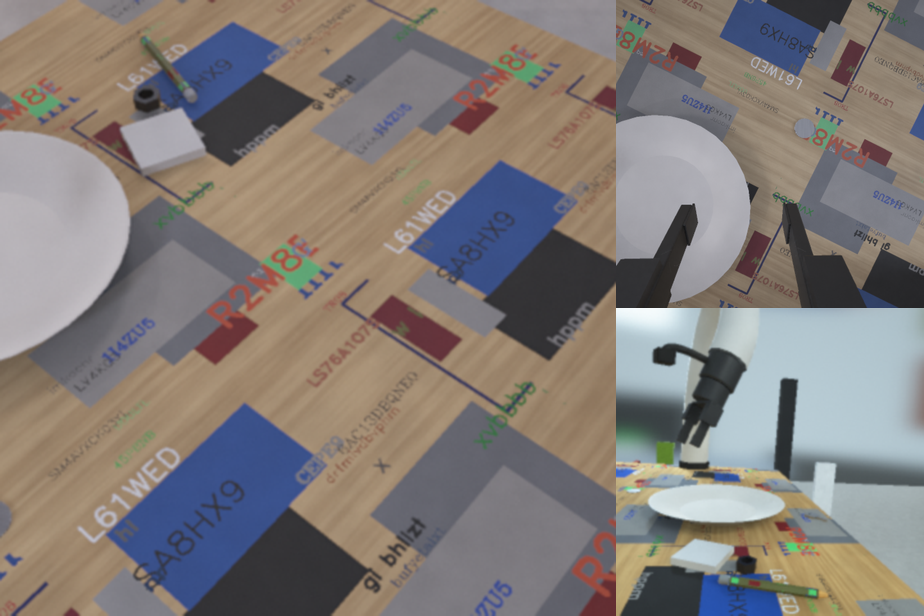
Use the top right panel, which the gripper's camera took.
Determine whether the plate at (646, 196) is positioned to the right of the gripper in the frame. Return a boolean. False
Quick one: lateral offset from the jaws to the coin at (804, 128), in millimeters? From here, 74 millimeters right.
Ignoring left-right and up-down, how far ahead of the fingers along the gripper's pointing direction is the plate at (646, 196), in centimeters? 8.4 centimeters or so.
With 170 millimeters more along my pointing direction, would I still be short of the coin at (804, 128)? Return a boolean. False
